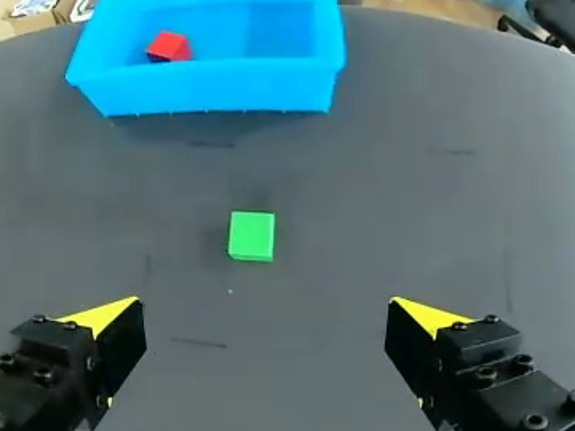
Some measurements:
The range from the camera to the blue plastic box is 26 cm.
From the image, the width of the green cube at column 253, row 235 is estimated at 3 cm.
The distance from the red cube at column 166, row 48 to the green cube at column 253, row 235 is 19 cm.
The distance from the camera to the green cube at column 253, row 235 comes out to 22 cm.
